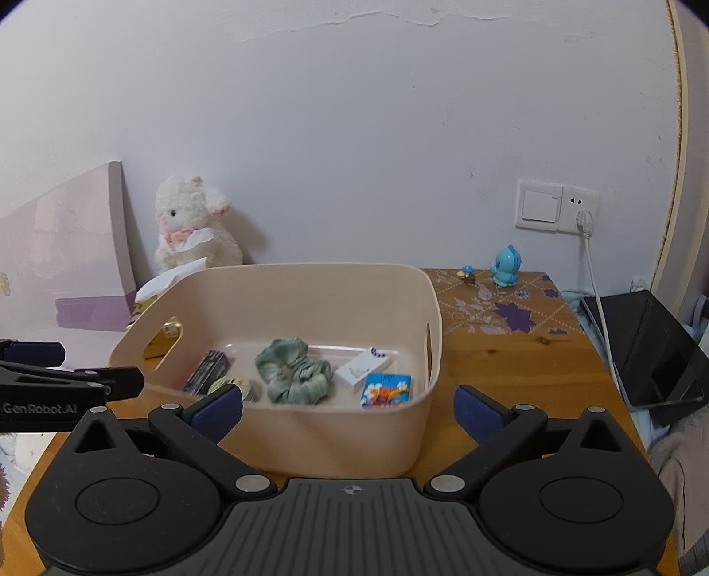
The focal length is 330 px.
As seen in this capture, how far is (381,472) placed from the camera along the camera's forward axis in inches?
10.06

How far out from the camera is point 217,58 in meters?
0.42

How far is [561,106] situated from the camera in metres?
0.41

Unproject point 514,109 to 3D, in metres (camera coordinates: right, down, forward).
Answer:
(0.267, -0.338, 0.432)

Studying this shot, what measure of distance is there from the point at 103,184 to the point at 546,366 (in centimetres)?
87.6

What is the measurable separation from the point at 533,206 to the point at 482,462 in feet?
1.91

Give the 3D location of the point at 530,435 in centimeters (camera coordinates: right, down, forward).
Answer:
(4.6, 3.3, 7.3)

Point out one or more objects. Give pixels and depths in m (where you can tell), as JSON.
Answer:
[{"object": "white plush lamb", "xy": [191, 224], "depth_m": 0.499}, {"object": "dark box", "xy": [207, 366], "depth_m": 0.382}, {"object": "black box", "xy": [643, 350]}, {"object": "round tin", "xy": [239, 384]}, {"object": "blue cartoon packet", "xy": [387, 390], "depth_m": 0.336}, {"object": "green scrunchie", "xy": [293, 370], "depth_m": 0.366}]

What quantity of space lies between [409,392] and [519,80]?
1.709 ft

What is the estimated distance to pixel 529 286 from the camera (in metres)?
0.54

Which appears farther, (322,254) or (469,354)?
(322,254)

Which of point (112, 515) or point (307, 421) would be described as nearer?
point (112, 515)

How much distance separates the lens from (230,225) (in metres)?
0.61

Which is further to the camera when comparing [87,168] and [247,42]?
[87,168]

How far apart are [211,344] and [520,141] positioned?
589 mm

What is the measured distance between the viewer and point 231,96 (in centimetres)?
46.8

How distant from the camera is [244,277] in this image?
39.1 centimetres

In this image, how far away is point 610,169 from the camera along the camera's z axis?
0.45 metres
